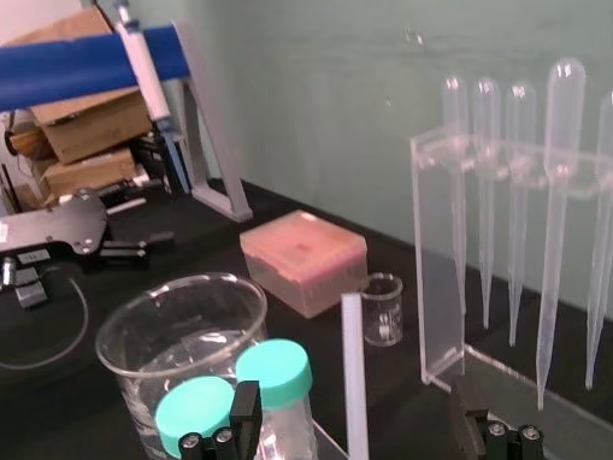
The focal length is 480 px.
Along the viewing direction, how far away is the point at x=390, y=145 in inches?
36.1in
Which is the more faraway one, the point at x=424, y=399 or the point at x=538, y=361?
the point at x=424, y=399
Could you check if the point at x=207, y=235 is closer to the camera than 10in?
no
